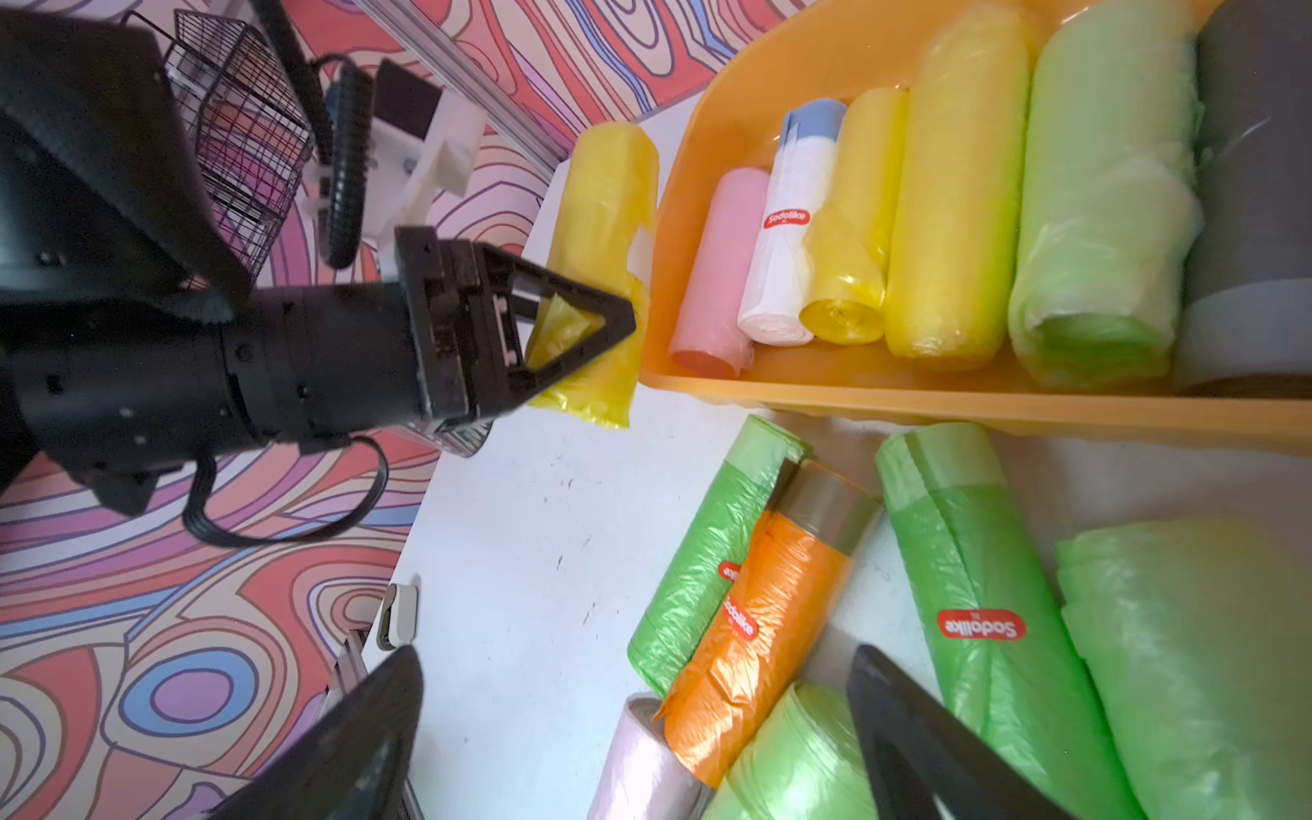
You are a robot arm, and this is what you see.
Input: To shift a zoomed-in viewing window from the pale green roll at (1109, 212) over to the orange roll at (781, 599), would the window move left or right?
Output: left
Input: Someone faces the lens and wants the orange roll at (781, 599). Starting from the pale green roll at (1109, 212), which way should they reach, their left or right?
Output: right
